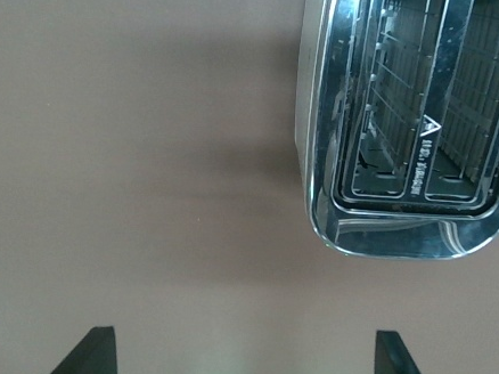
### Is the toaster at pixel [441, 15] less than 14 cm from the gripper's fingertips? Write 1 for yes and 0 for no.
0

